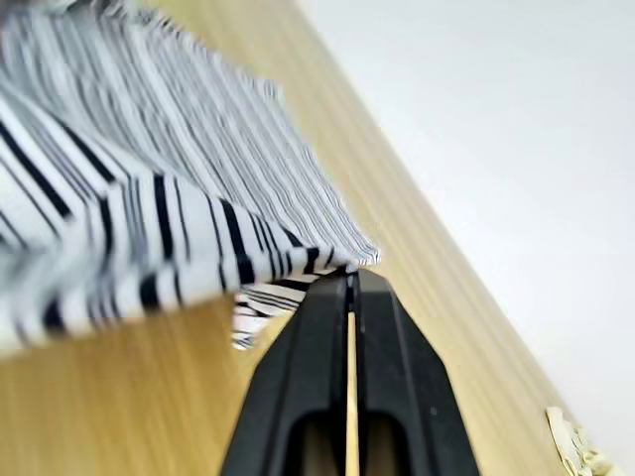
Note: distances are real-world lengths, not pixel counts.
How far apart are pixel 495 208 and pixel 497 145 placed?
0.410 ft

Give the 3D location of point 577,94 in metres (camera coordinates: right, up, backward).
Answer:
(0.458, 0.284, -0.528)

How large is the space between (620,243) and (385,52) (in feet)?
1.924

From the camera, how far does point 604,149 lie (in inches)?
20.75

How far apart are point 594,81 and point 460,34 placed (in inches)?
9.93

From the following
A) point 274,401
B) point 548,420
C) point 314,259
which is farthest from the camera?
point 548,420

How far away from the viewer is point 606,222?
0.538 meters

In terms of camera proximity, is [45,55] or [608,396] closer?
[45,55]

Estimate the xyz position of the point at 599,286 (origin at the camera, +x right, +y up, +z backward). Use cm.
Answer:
(51.7, -5.8, -55.2)

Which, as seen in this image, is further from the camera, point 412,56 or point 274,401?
point 412,56

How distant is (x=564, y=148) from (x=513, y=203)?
124 millimetres

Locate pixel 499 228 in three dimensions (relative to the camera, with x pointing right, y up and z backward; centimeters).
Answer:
(37.4, 5.5, -62.7)

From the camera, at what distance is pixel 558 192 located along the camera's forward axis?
0.570 meters

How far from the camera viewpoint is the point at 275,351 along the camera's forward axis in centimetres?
6.5

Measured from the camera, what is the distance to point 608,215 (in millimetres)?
536

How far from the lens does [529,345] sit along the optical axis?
625 millimetres

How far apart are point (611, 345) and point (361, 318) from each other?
73.4 cm

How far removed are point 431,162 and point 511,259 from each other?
264 millimetres

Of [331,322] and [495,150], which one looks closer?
[331,322]

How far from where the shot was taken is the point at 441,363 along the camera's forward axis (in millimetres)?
64

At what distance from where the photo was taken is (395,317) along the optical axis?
0.070m

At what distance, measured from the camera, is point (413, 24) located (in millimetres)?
619

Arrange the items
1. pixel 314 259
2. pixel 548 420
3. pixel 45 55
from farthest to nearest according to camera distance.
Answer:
pixel 548 420
pixel 45 55
pixel 314 259
